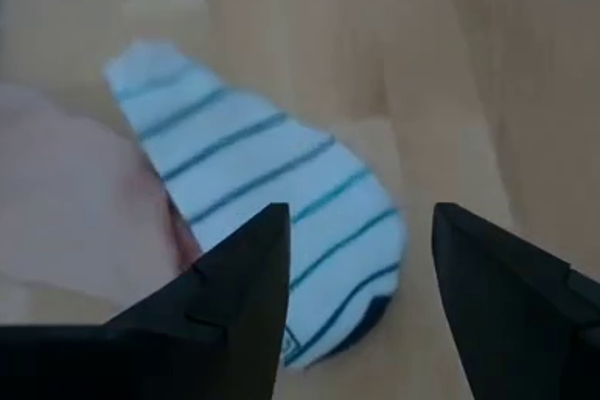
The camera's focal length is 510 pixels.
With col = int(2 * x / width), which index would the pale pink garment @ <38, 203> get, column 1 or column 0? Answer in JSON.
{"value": "column 0"}
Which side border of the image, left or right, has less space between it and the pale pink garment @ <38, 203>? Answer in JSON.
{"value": "left"}
